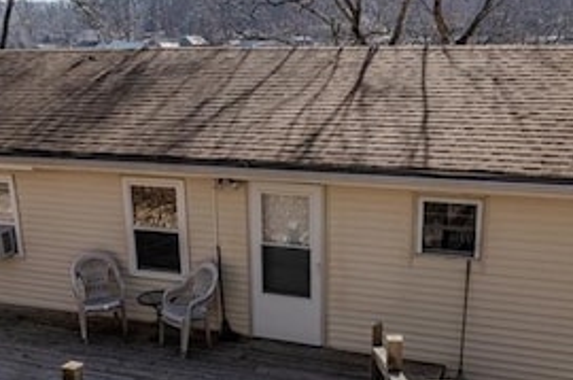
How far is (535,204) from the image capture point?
6951mm

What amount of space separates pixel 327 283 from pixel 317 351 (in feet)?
2.59

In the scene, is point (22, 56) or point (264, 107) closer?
point (264, 107)

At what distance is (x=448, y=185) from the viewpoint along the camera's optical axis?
22.8 ft

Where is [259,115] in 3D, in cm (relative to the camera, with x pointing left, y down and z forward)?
(30, -84, 862)

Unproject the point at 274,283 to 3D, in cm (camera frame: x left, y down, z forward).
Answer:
(13, 104, 810)

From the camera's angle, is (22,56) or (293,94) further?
(22,56)

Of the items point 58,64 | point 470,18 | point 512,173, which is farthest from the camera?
point 470,18

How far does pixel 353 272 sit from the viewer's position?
25.3 ft

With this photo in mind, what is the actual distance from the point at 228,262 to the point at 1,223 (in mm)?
3016

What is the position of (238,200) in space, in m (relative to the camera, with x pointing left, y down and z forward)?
(0.51, 0.13, 8.01)

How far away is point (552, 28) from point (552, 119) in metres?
19.6

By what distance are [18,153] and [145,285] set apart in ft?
6.82

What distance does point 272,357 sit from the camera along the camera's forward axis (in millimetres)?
7894

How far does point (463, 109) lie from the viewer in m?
8.14

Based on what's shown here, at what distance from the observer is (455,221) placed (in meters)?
7.33

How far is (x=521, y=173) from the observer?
6.77 m

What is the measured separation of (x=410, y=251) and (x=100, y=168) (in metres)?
3.50

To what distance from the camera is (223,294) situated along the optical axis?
27.2 feet

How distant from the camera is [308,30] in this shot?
892 inches

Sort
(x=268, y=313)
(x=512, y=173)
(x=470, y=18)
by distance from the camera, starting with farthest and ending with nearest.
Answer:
(x=470, y=18) → (x=268, y=313) → (x=512, y=173)

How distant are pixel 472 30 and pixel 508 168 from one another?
1231 cm

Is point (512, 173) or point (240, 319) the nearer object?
point (512, 173)
